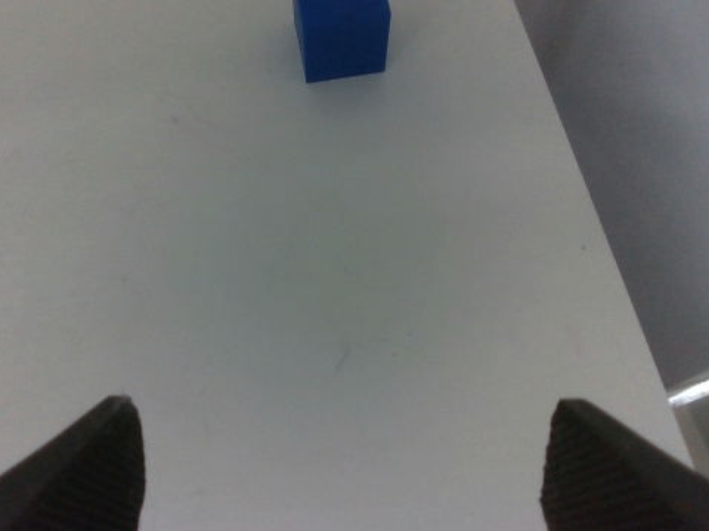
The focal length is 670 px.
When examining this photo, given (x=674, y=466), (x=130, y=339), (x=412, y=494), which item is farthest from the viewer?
(x=130, y=339)

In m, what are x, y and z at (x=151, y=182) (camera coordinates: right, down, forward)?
(-0.122, -0.050, 0.393)

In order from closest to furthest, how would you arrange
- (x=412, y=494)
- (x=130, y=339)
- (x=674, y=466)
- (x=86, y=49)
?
(x=674, y=466), (x=412, y=494), (x=130, y=339), (x=86, y=49)

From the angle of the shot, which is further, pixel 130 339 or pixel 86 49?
pixel 86 49

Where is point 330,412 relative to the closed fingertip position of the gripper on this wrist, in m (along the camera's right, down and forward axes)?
(-0.010, 0.043, 0.224)

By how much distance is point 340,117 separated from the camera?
0.415m

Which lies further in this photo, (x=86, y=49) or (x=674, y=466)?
(x=86, y=49)

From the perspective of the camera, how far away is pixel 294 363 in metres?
0.352

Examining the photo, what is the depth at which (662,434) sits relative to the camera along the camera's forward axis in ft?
1.129

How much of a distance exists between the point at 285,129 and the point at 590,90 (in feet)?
1.155

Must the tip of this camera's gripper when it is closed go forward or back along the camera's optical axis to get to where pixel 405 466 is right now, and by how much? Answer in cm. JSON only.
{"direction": "forward", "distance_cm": 21.4}

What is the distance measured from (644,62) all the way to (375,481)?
0.410m

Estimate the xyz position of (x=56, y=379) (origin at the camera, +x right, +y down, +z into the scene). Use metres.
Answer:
(-0.158, 0.061, 0.344)

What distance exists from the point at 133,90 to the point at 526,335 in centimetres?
28.1

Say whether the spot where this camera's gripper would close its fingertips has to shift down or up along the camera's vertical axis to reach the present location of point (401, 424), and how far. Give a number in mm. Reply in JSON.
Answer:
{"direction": "down", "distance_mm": 48}

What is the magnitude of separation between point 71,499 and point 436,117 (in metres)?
0.364

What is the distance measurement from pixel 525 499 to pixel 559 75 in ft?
1.585

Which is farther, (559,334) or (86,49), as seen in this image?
(86,49)

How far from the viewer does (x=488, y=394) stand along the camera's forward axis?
0.349 metres

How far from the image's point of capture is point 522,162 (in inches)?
15.94

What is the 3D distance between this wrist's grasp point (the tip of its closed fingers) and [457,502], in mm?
230

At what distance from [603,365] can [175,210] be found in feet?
0.819

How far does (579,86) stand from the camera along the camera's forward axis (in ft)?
2.146

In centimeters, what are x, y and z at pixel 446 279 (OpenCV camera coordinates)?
(5.1, 0.8, 37.4)

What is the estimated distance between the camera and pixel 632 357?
14.14 inches

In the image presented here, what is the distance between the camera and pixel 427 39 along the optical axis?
1.445 feet

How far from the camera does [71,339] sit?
0.353 meters
